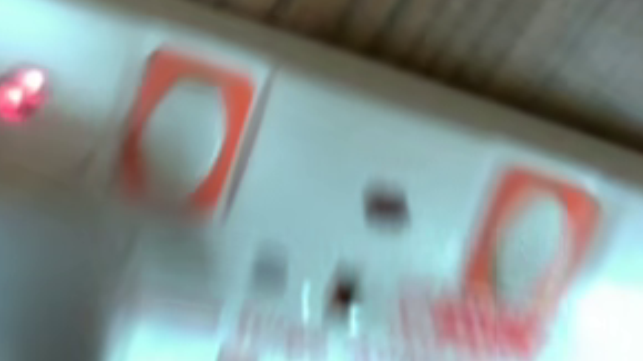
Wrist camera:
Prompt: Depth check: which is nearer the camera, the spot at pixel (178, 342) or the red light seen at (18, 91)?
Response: red light seen at (18, 91)

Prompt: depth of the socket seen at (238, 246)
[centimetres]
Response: 10.8

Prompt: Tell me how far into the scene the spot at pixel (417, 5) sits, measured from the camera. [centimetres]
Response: 11.6

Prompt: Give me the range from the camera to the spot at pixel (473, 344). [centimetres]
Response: 11.7

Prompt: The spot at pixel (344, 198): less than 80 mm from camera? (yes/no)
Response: No

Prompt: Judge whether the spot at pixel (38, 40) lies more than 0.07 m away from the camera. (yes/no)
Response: Yes

